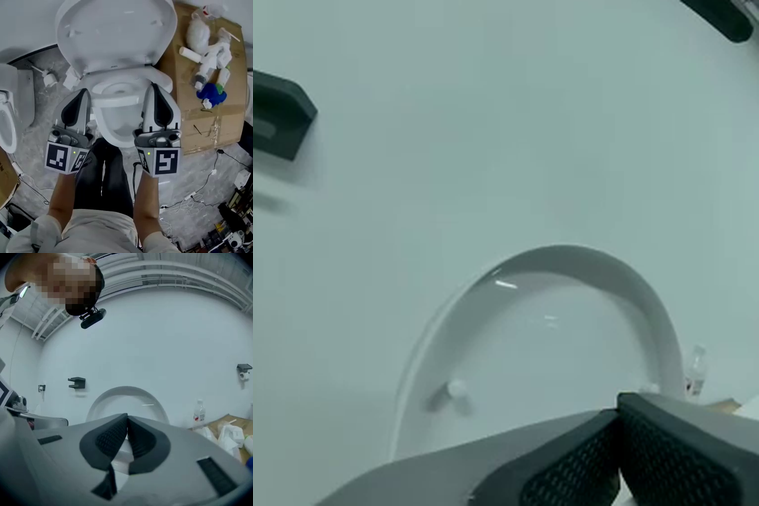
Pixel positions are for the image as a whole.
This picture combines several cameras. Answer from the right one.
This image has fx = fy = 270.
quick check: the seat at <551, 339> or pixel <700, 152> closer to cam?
The seat at <551, 339>

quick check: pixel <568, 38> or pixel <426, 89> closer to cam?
Pixel <426, 89>

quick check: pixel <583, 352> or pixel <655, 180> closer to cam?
Pixel <583, 352>

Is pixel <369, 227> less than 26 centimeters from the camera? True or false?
False

